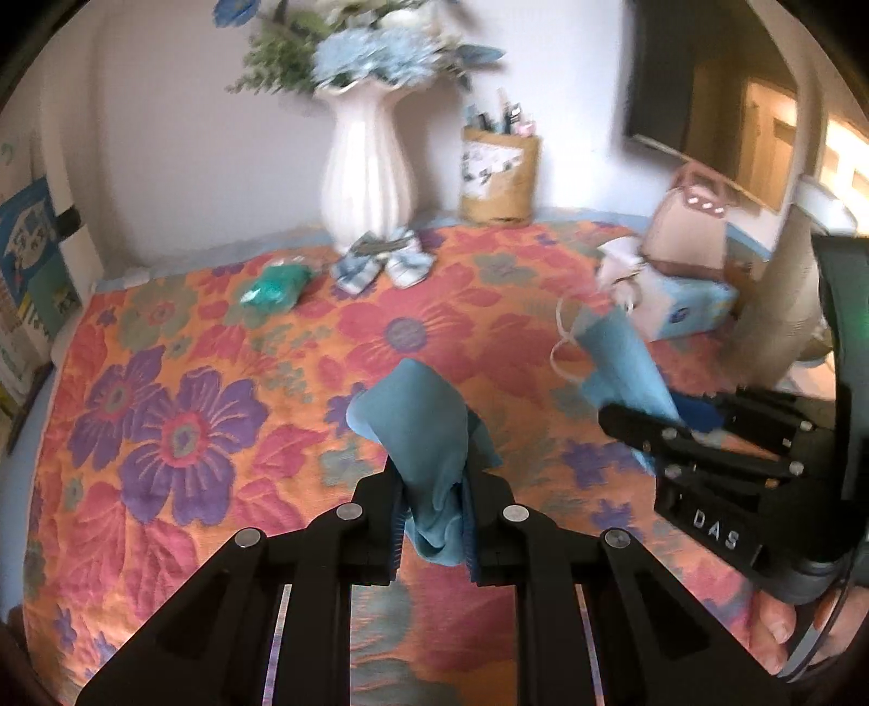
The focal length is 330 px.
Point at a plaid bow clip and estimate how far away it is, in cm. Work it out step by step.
Pixel: (408, 265)
Edges: (331, 268), (428, 254)
Span in the image = sqrt((428 - 331)^2 + (268 - 254)^2) = 98 px
Real span: about 8.5 cm
Distance from the camera = focal length * real span / span in the image = 330 * 8.5 / 98 = 28.6 cm
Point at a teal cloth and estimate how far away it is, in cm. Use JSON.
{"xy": [411, 413], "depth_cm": 11.2}
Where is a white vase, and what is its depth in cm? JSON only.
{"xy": [369, 189], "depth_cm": 25.7}
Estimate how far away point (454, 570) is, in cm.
12.5
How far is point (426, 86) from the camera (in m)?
0.217
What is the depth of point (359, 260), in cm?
27.9
